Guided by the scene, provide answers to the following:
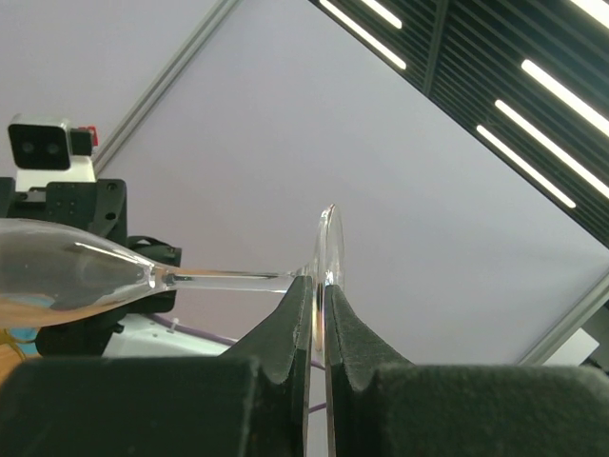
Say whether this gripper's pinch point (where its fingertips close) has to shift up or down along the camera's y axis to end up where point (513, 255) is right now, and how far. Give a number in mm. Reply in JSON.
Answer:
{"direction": "down", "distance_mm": 35}

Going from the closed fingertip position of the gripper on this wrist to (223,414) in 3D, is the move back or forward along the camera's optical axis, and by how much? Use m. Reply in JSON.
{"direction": "back", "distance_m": 0.117}

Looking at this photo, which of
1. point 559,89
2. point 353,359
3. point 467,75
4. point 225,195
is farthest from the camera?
point 467,75

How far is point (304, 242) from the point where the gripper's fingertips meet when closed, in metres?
0.768

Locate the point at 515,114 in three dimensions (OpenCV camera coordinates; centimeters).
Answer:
(159.3, -86.0, 304.3)

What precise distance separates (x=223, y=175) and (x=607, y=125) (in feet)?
8.067

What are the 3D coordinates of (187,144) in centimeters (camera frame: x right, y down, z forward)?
(-27.5, -19.9, 98.2)

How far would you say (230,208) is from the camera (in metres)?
0.958

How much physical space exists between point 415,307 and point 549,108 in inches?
98.43

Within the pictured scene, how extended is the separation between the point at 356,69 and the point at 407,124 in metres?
0.166

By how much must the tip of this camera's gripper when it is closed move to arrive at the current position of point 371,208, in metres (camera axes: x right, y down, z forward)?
(0.140, -0.062, 0.734)

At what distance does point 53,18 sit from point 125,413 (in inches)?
43.46

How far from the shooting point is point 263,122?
3.083 ft

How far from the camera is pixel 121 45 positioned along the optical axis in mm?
937

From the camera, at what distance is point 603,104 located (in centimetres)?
227.2

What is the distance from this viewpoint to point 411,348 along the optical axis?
2.821 feet

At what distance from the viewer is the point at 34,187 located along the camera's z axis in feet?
1.148

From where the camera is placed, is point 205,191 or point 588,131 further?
point 588,131

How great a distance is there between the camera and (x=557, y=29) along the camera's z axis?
2138 millimetres

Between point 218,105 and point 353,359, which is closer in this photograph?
point 353,359

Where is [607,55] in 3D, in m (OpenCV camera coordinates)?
(1.533, -0.874, 2.011)

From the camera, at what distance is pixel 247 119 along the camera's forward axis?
0.948 m

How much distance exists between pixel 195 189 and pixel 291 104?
0.984 ft

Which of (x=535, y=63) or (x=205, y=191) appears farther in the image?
(x=535, y=63)

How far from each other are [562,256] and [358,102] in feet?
1.722

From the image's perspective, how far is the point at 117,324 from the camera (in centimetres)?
42.7

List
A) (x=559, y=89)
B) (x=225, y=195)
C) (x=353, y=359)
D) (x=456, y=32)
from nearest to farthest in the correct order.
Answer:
(x=353, y=359), (x=225, y=195), (x=559, y=89), (x=456, y=32)
